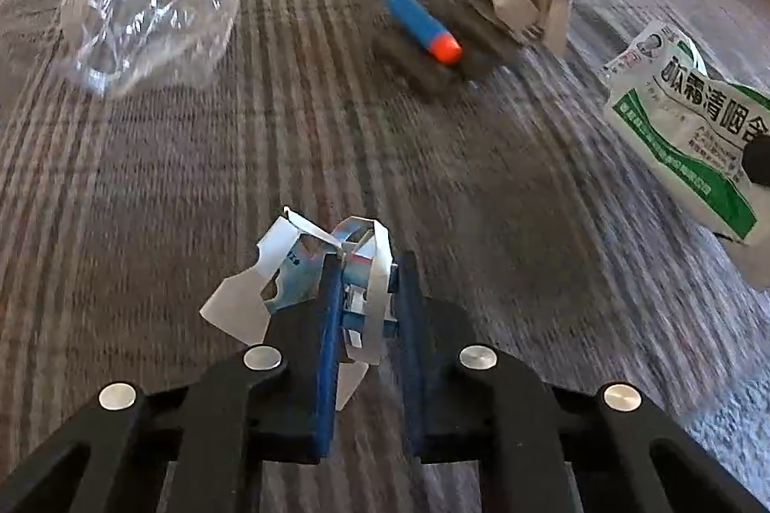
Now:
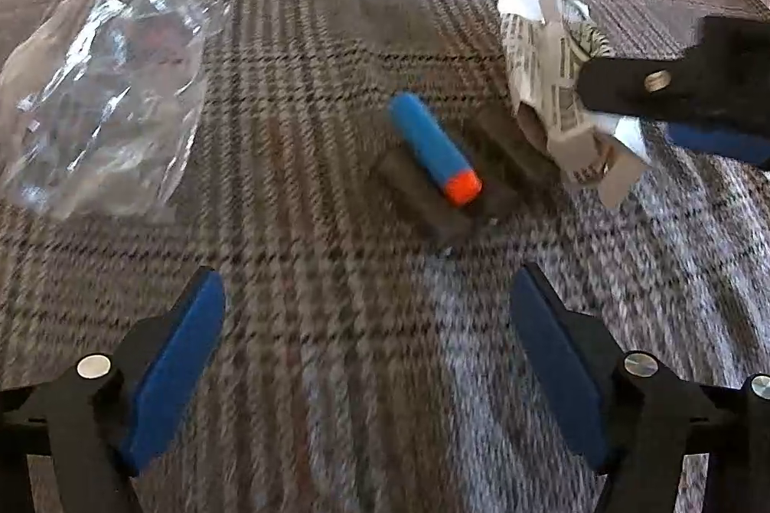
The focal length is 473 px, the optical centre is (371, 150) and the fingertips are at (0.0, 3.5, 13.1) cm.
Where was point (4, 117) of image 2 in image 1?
[75, 13]
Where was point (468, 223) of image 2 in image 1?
[451, 78]
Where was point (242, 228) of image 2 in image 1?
[271, 93]
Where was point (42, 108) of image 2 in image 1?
[107, 7]
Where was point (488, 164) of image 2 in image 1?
[465, 39]
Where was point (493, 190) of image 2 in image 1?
[468, 55]
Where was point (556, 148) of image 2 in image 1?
[502, 11]
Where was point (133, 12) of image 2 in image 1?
out of view
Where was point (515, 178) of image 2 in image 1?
[485, 50]
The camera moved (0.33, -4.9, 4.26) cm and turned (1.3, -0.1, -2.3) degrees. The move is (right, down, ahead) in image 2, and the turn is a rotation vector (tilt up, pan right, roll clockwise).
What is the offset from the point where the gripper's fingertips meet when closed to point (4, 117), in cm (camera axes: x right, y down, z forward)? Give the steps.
Match in image 1: (75, 13)
Lens distortion: too large to triangulate
Depth by eye ≈ 13.1 cm
Right of the camera ≈ -13.1 cm
Down from the camera ≈ -1.2 cm
Offset = (right, down, depth) - fingertips = (-13.1, -1.2, 13.1) - (0.0, 3.5, 13.1) = (-13.1, -4.7, 0.0) cm
Would closing now pinch that exact spot? no
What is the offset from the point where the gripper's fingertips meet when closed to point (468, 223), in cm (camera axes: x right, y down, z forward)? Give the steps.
Match in image 1: (451, 78)
Lens distortion: small
With the camera's turn undone = (451, 78) rotated by (-1.3, 0.1, 2.3) degrees = (454, 92)
Shift in y = 92 - 223 = -131 px
Pixels from centre = 92 - 150 = -58 px
Depth = (focal length * move down - pixels from centre * move ahead) / shift = (473 * (-4.9) - (-58) * 4.26) / (-131) = (-2317.7 - (-247.08)) / (-131) = -2070.62 / (-131) = 15.8 cm
Right of the camera = (x - centre x) * depth / focal length = (468 - 371) * 15.8 / 473 = 3.2 cm
Down from the camera = (y - centre y) * depth / focal length = (223 - 150) * 15.8 / 473 = 2.4 cm
Offset = (right, down, depth) - fingertips = (3.2, 2.4, 15.8) - (0.0, 3.5, 13.1) = (3.2, -1.1, 2.7) cm
Would closing now pinch that exact spot? no
